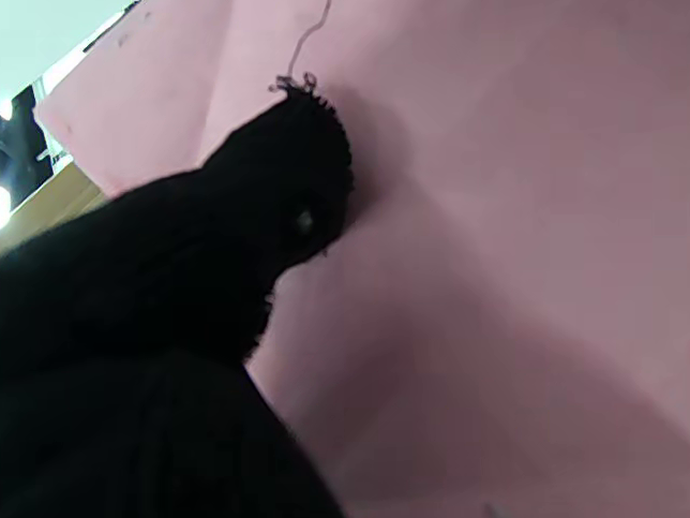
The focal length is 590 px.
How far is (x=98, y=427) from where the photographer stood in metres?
0.06

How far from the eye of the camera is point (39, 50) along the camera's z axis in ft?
3.62

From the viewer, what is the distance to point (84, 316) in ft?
0.22

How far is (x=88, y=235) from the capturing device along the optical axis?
0.07 m

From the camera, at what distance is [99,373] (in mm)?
62

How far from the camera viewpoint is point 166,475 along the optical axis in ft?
0.18

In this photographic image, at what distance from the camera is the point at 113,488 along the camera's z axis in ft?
0.18
